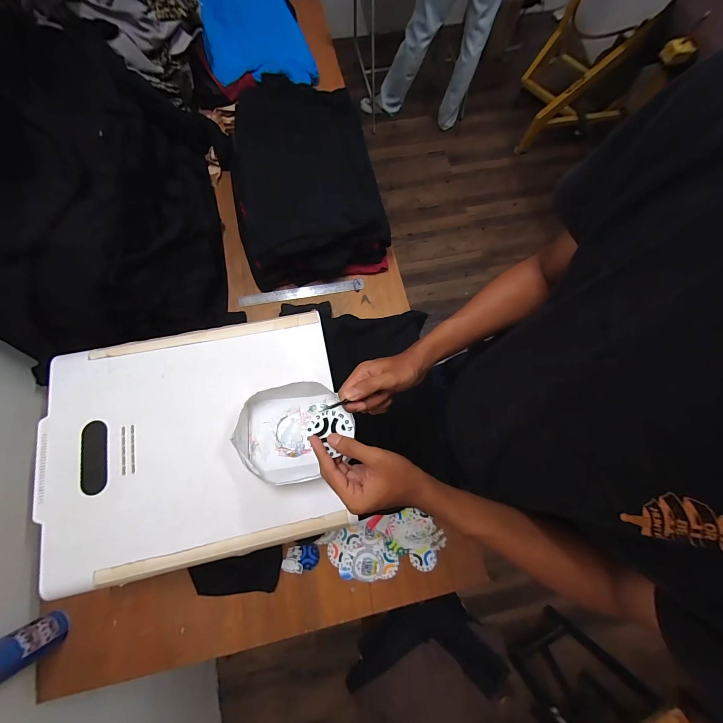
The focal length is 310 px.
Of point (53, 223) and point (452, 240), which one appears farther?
point (452, 240)

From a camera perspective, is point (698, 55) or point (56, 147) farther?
point (698, 55)

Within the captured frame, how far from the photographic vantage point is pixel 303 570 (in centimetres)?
63.3

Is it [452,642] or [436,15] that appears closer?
[452,642]

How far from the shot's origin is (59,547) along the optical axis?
0.492 m

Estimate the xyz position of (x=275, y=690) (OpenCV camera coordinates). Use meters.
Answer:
(-0.348, 1.329, 1.230)

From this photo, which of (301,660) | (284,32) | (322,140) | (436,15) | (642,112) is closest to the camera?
(642,112)

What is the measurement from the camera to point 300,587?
621 millimetres

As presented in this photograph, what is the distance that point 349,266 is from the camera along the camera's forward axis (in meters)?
0.803

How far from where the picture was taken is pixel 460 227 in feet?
5.994

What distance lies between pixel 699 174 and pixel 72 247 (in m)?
0.783

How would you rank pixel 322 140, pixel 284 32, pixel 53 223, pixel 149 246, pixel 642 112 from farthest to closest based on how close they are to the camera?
pixel 284 32
pixel 322 140
pixel 149 246
pixel 53 223
pixel 642 112

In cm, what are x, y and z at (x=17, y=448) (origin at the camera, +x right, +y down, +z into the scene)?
(-86.2, 21.8, 76.4)

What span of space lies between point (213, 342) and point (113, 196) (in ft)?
1.074

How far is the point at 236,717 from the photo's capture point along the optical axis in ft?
4.024

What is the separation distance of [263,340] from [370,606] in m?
0.573

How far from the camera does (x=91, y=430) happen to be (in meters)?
0.537

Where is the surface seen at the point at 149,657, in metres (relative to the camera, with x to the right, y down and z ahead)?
(-0.416, 0.578, 0.597)

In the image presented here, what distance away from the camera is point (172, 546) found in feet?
1.640

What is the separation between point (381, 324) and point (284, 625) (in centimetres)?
66.3

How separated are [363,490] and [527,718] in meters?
1.696

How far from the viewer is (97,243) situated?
1.761ft

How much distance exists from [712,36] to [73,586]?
90.64 inches
